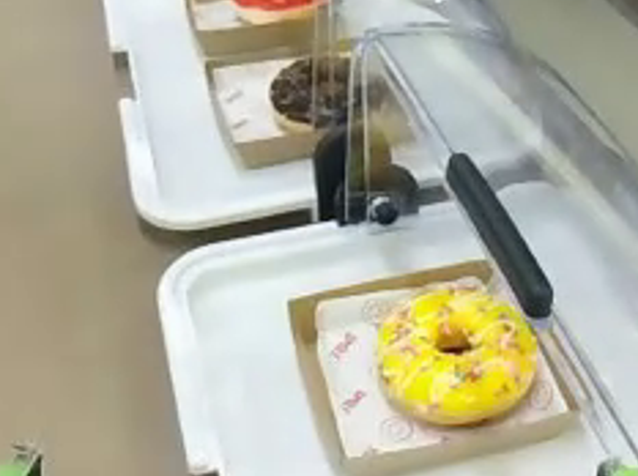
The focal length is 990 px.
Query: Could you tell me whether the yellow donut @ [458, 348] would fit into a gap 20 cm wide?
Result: yes
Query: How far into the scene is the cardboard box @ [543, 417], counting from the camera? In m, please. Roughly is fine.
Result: 0.53 m
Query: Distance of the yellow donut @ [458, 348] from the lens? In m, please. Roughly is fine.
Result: 0.58 m
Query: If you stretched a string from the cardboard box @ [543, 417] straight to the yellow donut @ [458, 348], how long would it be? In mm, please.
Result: 74 mm
